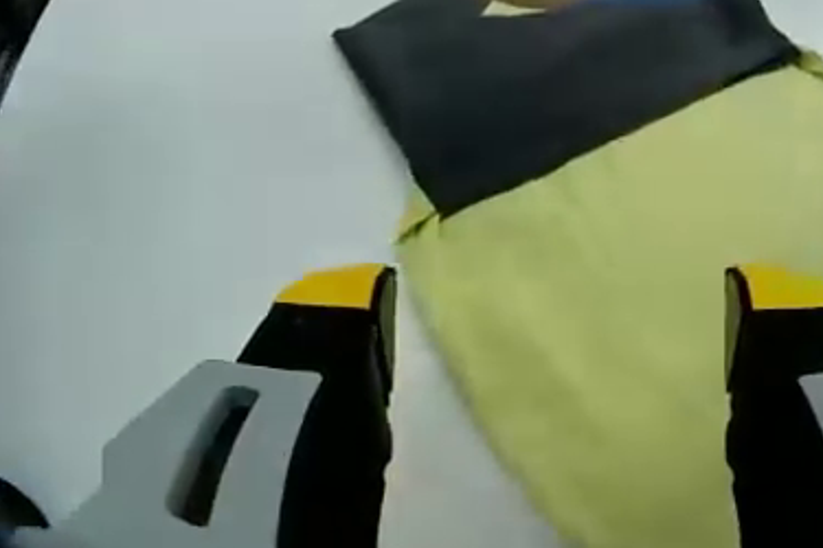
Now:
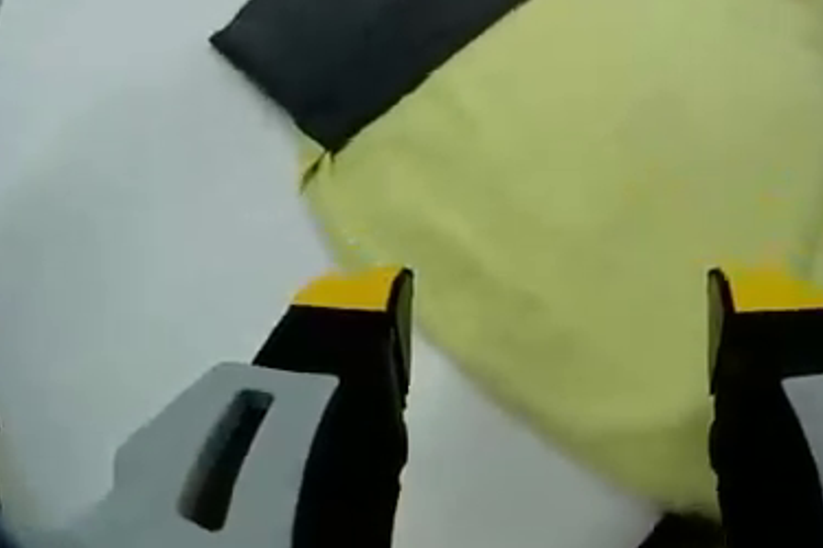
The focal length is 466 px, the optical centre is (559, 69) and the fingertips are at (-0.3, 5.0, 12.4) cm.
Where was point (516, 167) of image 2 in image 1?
[623, 292]
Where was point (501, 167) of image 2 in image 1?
[608, 288]
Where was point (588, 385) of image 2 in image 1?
[640, 530]
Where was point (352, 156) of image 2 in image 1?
[462, 228]
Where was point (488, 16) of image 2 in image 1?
[636, 117]
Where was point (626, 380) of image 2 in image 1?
[678, 530]
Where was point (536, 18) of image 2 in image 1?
[684, 133]
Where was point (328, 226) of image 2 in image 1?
[419, 295]
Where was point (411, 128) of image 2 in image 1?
[530, 217]
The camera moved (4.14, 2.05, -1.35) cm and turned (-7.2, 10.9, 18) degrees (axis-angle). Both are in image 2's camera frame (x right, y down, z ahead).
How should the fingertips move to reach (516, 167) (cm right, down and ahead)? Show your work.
In image 1: (623, 292)
Lens distortion: too large to triangulate
Depth: about 22.0 cm
Right of the camera = (x - centre x) * depth / focal length = (516 - 559) * 22.0 / 466 = -2.0 cm
Down from the camera = (y - centre y) * depth / focal length = (167 - 69) * 22.0 / 466 = 4.6 cm
Offset = (right, down, depth) - fingertips = (-2.0, 4.6, 22.0) - (-0.3, 5.0, 12.4) = (-1.7, -0.4, 9.6) cm
Would the fingertips close on that exact spot? no
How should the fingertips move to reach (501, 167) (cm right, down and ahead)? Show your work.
In image 1: (608, 288)
Lens distortion: too large to triangulate
Depth: about 21.9 cm
Right of the camera = (x - centre x) * depth / focal length = (501 - 559) * 21.9 / 466 = -2.7 cm
Down from the camera = (y - centre y) * depth / focal length = (167 - 69) * 21.9 / 466 = 4.6 cm
Offset = (right, down, depth) - fingertips = (-2.7, 4.6, 21.9) - (-0.3, 5.0, 12.4) = (-2.4, -0.4, 9.5) cm
Would the fingertips close on that exact spot? no
